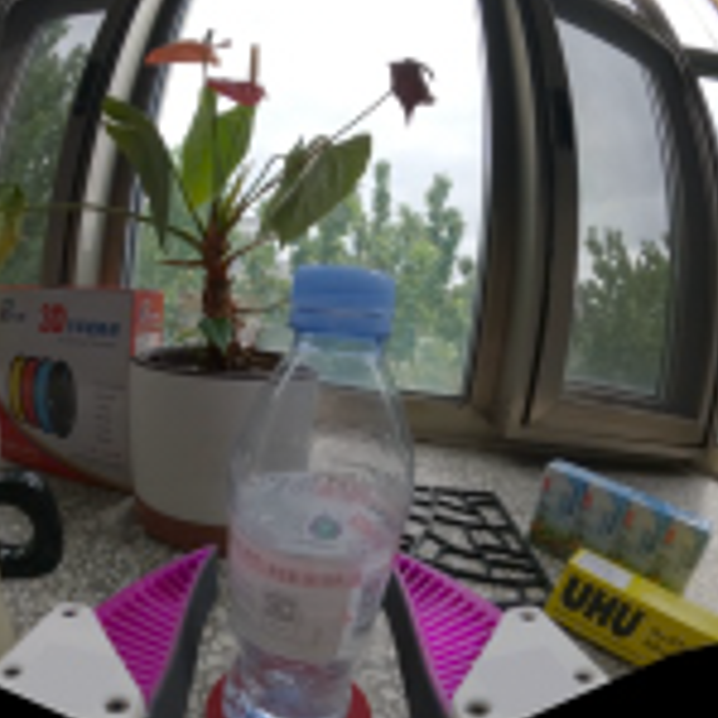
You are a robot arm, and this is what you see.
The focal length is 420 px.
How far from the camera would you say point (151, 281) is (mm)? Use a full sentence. The z-distance from the camera to point (151, 281) is 690 millimetres.
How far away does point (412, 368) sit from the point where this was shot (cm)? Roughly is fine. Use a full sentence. The distance from the camera to point (412, 368) is 73 centimetres.
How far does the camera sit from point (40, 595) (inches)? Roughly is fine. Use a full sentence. The depth of point (40, 595) is 8 inches.
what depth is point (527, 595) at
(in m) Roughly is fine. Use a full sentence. The camera sees point (527, 595) at a depth of 0.30 metres.
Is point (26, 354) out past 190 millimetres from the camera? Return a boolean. True
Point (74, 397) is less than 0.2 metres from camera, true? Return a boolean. False
